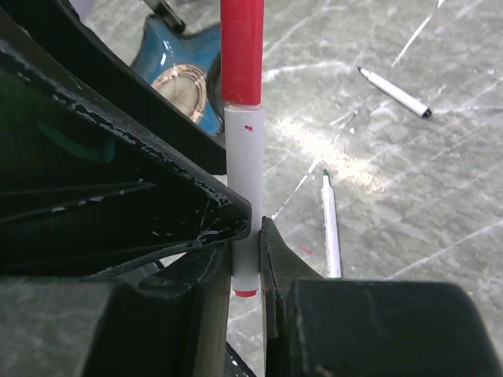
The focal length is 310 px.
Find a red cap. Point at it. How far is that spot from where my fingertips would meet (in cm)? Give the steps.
Where the fingertips would meet: pixel (246, 225), depth: about 14.9 cm
Red cap: pixel (241, 16), depth: about 8.3 cm
Forward = object depth - fingertip depth = 8.3 - 14.9 = -6.6 cm
Right of the fingertips: about 0.1 cm
Down from the fingertips: about -6.5 cm
Total distance = sqrt(forward^2 + right^2 + down^2) = sqrt((-6.6)^2 + 0.1^2 + (-6.5)^2) = 9.3 cm
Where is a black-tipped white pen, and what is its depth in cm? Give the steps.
Location: (420, 109)
Opposite edges: (358, 70), (430, 115)
Apparent size = sqrt((430 - 358)^2 + (115 - 70)^2) = 85 px
Real size: about 8.6 cm
Distance from the camera = focal length * real size / apparent size = 310 * 8.6 / 85 = 31.4 cm
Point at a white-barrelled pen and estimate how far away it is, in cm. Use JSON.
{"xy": [334, 269], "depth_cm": 29.3}
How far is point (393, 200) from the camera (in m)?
0.29
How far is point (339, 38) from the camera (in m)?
0.34
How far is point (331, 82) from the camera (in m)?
0.34
